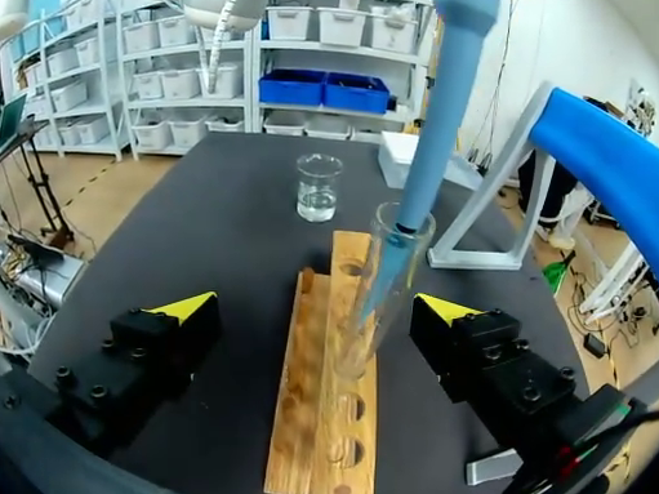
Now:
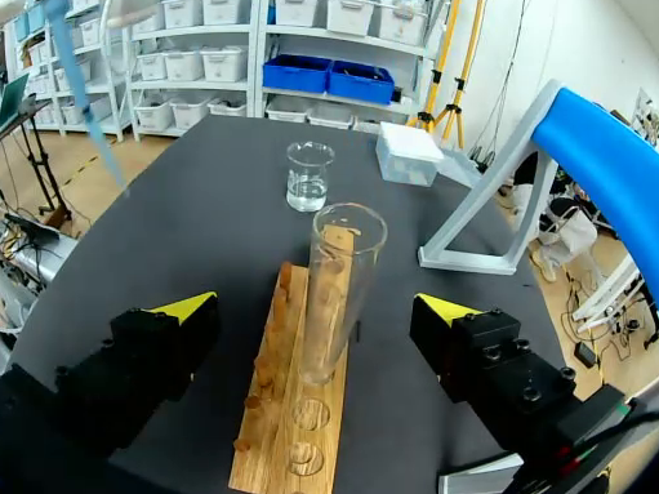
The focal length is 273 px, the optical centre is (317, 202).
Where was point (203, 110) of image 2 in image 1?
[201, 127]
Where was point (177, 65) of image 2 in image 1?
[173, 83]
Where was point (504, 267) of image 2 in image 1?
[510, 263]
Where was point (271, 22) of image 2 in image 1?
[265, 37]
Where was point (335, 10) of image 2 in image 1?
[328, 23]
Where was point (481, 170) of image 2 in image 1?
[481, 172]
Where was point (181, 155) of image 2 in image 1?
[188, 171]
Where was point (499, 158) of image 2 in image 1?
[499, 159]
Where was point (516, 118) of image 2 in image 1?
[511, 118]
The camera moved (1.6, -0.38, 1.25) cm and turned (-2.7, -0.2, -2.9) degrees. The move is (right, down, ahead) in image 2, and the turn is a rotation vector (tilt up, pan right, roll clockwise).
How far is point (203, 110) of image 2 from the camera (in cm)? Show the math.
In image 1: (201, 127)
Lens distortion: too large to triangulate
Depth ≈ 190.1 cm
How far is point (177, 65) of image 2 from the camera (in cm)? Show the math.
In image 1: (173, 83)
Lens distortion: too large to triangulate
Depth ≈ 162.6 cm
